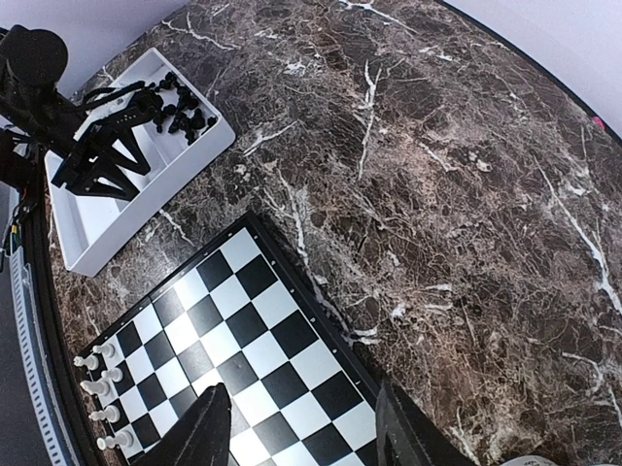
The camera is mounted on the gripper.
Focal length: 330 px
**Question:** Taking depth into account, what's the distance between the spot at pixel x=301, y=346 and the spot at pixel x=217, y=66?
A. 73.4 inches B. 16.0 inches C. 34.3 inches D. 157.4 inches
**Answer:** B

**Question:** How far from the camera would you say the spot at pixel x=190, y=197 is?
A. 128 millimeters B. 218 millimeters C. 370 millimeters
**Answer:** C

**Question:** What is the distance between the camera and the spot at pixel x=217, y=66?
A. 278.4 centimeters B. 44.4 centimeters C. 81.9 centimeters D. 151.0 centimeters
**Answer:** B

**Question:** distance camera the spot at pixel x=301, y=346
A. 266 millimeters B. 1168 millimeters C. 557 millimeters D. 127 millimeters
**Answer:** A

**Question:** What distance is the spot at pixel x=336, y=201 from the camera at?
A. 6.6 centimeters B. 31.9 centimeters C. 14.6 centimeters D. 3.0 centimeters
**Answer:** B

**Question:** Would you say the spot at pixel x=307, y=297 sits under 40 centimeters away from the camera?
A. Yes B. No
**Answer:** A

